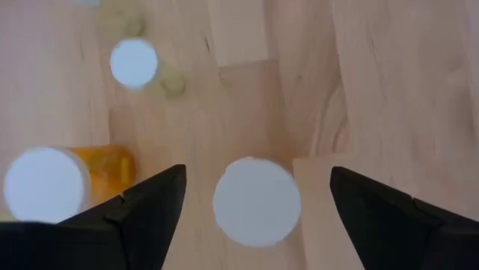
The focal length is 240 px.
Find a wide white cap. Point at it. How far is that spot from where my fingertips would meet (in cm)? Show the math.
Where the fingertips would meet: pixel (263, 179), depth ~ 11.0 cm
Wide white cap: pixel (133, 60), depth ~ 13.1 cm
Forward = object depth - fingertip depth = 13.1 - 11.0 = 2.1 cm
Right of the fingertips ~ -6.9 cm
Down from the fingertips ~ -6.1 cm
Straight-line distance = sqrt(forward**2 + right**2 + down**2) = sqrt(2.1**2 + (-6.9)**2 + (-6.1)**2) = 9.4 cm
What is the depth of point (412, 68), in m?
0.19
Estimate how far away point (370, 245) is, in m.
0.08
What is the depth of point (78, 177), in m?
0.13
